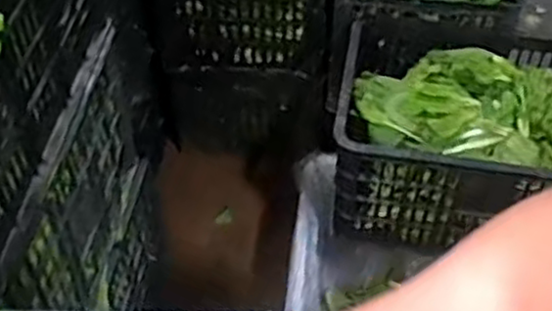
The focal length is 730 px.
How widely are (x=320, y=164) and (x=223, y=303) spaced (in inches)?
14.07

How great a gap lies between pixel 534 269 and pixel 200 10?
3.638 ft

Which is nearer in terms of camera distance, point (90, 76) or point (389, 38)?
point (90, 76)

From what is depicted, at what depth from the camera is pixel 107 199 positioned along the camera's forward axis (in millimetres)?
1156

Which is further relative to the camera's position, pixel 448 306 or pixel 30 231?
pixel 30 231

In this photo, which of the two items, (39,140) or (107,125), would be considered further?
(107,125)

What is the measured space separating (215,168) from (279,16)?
408 mm

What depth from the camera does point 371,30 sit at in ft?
4.441

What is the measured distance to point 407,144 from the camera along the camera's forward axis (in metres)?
1.192

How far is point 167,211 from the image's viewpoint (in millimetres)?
1522

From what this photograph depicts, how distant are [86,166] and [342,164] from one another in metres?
0.394

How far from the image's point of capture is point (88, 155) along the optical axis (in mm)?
1052

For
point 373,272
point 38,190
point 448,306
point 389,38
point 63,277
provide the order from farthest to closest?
point 373,272 → point 389,38 → point 63,277 → point 38,190 → point 448,306

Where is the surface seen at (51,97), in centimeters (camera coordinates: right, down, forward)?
(-27.7, -7.2, 91.4)

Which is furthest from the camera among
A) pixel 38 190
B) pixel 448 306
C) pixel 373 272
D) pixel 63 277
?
pixel 373 272

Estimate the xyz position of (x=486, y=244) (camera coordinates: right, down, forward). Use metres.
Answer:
(0.107, 0.045, 0.365)

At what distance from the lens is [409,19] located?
52.13 inches

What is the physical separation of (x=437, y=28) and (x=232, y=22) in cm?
38.6

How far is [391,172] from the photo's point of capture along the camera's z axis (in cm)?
116.0

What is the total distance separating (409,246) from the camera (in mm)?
1283

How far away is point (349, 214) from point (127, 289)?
1.323ft

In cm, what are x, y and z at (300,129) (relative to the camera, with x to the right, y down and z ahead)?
(5.5, -5.7, 158.6)

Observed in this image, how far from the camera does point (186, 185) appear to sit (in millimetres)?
1564
